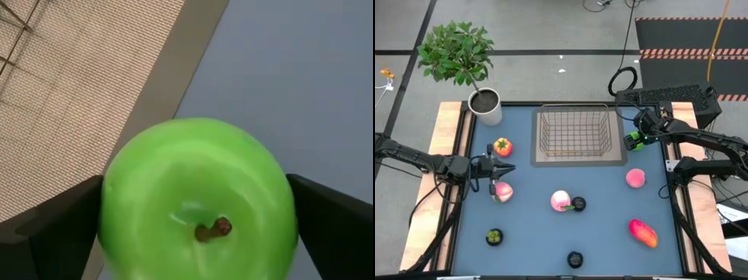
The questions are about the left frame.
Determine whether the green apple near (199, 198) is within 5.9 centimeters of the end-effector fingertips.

yes

